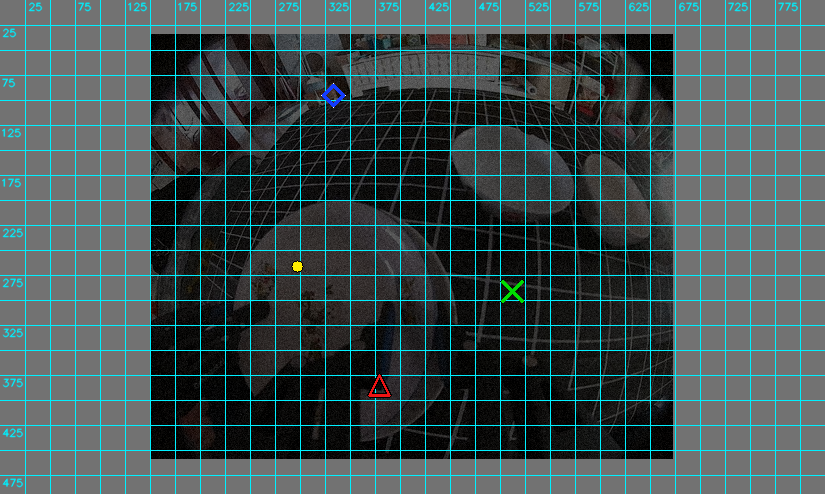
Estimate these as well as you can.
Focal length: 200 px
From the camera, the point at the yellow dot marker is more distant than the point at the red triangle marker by 9.2 cm.
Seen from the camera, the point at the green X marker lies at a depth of 15.4 cm.
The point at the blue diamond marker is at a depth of 118.2 cm.
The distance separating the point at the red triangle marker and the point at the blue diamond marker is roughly 191.9 cm.
